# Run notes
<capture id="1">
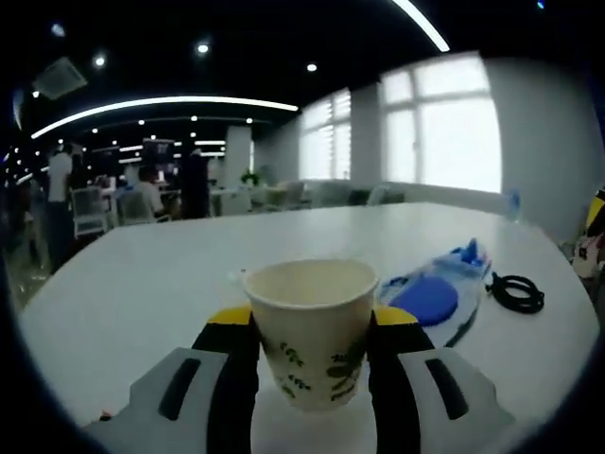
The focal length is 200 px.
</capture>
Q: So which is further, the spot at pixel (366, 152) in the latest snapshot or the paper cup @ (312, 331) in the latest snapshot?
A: the spot at pixel (366, 152) in the latest snapshot
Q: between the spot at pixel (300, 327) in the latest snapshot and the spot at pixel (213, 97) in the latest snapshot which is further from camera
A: the spot at pixel (213, 97) in the latest snapshot
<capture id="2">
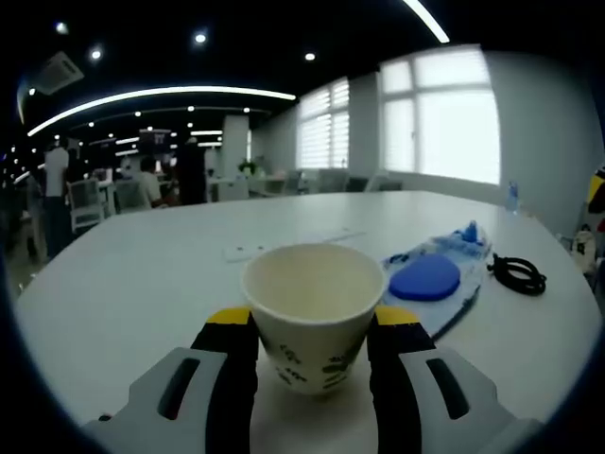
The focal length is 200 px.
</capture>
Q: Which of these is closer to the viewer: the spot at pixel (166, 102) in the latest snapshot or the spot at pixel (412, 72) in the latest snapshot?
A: the spot at pixel (412, 72) in the latest snapshot
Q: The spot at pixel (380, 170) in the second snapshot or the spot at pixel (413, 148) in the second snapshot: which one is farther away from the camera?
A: the spot at pixel (380, 170) in the second snapshot
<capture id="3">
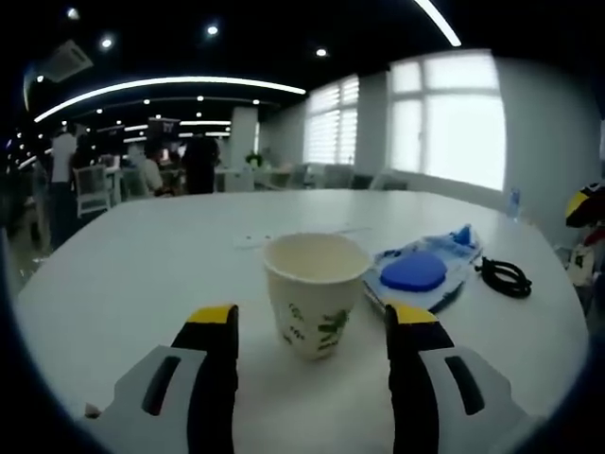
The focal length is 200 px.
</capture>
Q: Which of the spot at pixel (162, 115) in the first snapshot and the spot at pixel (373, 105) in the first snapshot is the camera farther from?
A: the spot at pixel (162, 115) in the first snapshot
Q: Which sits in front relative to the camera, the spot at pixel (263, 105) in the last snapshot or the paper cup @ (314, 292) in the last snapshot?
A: the paper cup @ (314, 292) in the last snapshot
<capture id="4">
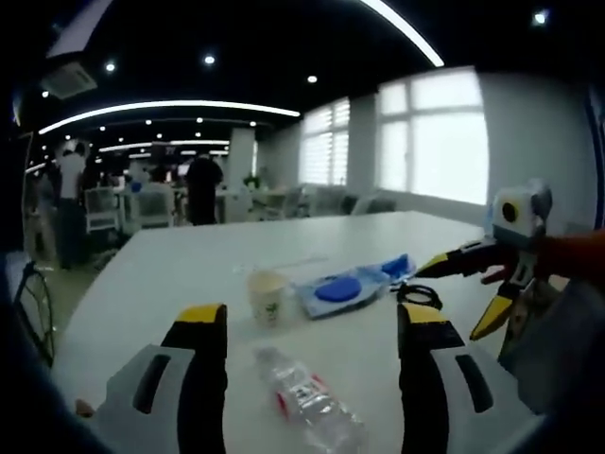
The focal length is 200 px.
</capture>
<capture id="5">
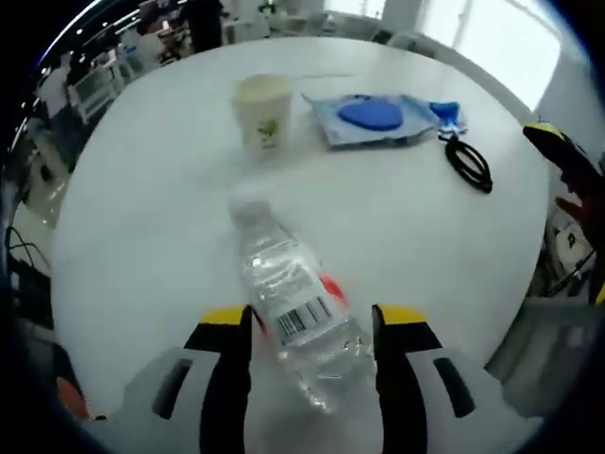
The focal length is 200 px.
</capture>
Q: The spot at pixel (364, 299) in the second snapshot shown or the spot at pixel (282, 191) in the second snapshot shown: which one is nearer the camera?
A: the spot at pixel (364, 299) in the second snapshot shown
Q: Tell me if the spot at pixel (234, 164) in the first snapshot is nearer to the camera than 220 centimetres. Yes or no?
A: no
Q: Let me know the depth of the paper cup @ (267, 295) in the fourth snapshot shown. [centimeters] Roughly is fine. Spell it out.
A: twenty-nine centimetres
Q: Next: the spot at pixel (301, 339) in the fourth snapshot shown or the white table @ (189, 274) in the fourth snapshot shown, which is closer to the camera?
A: the spot at pixel (301, 339) in the fourth snapshot shown
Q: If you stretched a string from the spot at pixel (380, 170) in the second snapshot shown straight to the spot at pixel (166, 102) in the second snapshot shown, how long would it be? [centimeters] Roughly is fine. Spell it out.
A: four hundred eighty-nine centimetres
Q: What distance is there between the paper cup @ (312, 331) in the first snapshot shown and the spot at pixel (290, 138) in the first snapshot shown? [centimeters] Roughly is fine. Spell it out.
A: five hundred eight centimetres
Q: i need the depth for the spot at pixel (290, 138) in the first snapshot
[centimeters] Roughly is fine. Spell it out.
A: four hundred sixty-seven centimetres
